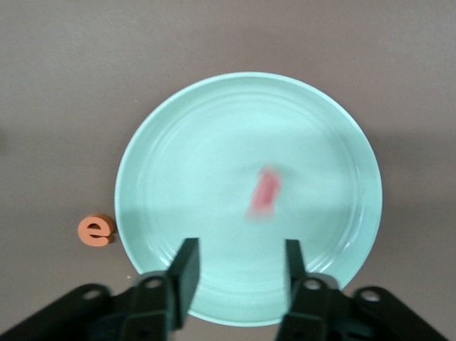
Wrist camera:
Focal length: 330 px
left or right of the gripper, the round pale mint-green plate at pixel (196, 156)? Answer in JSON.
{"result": "left"}
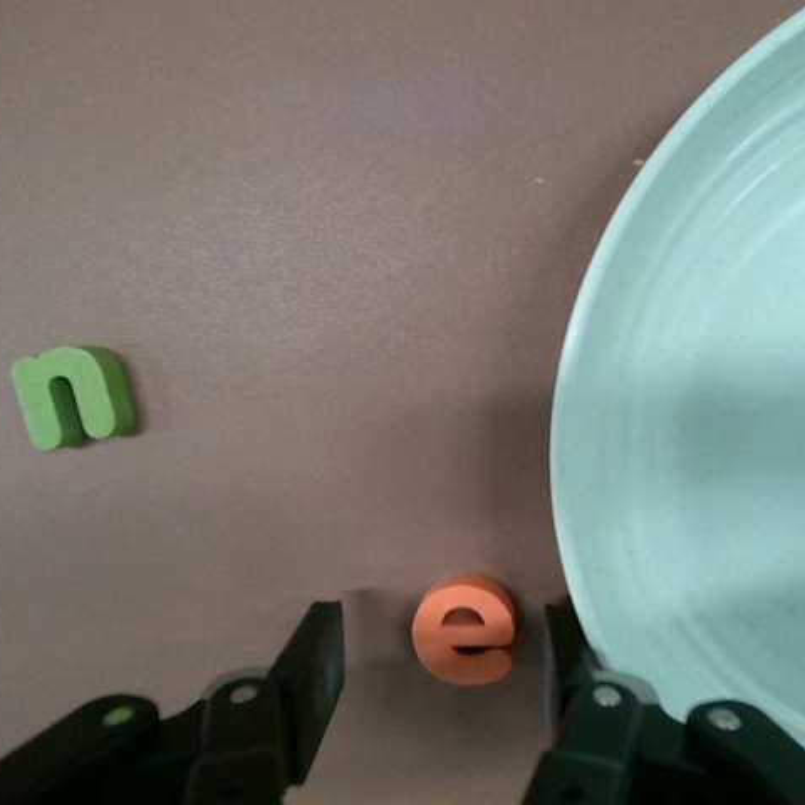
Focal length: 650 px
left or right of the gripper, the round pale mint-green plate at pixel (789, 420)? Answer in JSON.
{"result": "right"}
